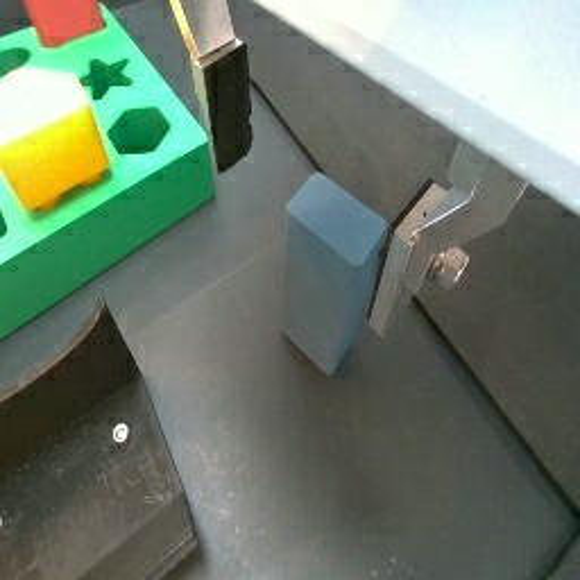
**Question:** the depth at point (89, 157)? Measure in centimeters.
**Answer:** about 25 cm

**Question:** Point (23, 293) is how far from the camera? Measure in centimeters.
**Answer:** about 26 cm

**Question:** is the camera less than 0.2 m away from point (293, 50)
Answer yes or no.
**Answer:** no

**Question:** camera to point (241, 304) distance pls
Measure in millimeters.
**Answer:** about 289 mm

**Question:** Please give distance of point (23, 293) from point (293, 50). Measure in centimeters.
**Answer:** about 30 cm

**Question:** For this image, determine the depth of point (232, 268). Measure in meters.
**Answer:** about 0.30 m

